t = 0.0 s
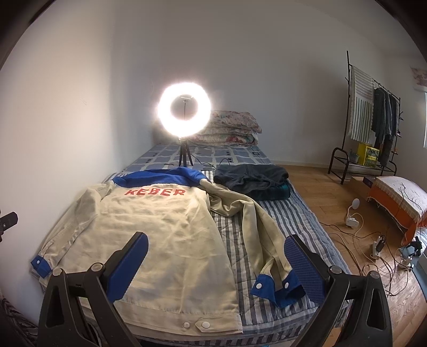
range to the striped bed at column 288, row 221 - 498 millimeters.
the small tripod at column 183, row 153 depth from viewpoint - 899 millimeters.
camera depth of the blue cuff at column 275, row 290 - 262 millimeters.
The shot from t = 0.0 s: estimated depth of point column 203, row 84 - 1578 millimeters.
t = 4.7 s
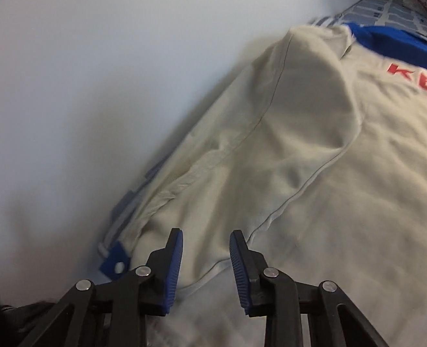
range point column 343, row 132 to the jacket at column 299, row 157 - 52 millimeters.
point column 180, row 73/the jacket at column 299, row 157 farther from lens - Point column 180, row 73.
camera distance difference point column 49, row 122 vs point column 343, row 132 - 36 millimeters.
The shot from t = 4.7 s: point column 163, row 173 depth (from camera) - 243 millimeters.
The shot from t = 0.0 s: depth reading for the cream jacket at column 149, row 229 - 456 millimeters.
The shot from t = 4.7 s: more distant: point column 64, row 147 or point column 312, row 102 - Point column 64, row 147.
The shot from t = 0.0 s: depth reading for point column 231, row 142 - 1436 millimeters.
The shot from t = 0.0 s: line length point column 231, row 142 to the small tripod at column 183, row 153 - 660 millimeters.
